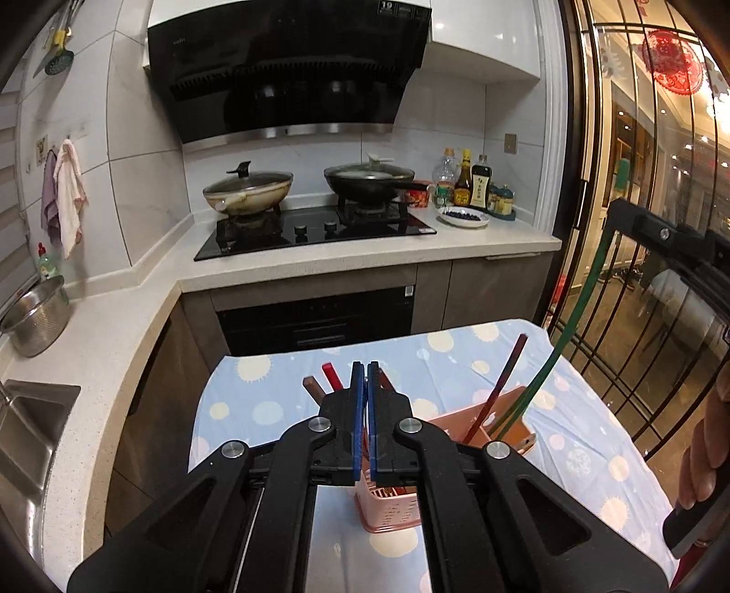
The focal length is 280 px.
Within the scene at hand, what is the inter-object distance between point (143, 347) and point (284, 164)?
3.046 feet

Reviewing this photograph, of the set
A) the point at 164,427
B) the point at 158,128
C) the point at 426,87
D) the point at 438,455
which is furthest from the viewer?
the point at 426,87

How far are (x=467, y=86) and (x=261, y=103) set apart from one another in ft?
3.21

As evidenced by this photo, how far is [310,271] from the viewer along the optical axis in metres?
0.71

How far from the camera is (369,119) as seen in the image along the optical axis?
0.98m

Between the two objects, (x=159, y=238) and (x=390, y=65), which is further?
(x=159, y=238)

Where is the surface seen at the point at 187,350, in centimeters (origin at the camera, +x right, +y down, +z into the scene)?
(-49.2, 14.9, 65.4)

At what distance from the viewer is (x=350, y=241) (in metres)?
0.80

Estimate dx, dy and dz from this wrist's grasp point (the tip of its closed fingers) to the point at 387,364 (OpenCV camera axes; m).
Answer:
(0.036, 0.080, 0.331)

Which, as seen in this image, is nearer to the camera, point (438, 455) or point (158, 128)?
point (438, 455)

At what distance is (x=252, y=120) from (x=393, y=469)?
1166mm

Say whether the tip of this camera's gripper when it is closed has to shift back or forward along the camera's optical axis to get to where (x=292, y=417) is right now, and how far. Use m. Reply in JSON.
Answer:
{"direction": "forward", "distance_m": 0.240}

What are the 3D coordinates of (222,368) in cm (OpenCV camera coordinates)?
(-25.3, 12.8, 43.8)

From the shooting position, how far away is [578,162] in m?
0.77

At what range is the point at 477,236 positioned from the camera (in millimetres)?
873

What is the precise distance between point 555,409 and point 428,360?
0.818 ft

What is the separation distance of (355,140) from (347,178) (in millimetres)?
384

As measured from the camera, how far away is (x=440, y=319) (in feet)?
3.09

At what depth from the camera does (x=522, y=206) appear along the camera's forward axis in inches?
41.97

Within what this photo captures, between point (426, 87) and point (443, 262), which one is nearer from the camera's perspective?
point (443, 262)

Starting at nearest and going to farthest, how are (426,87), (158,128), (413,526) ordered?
(413,526)
(158,128)
(426,87)

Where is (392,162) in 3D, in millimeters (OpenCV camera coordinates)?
(122, -610, 1175)

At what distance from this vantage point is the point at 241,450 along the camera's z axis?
63 mm

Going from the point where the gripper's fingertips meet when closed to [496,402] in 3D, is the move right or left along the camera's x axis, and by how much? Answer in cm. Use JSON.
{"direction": "right", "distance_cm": 13.0}

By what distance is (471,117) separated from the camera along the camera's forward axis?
3.724ft

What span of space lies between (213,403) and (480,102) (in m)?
1.59

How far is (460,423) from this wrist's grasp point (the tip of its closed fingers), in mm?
166
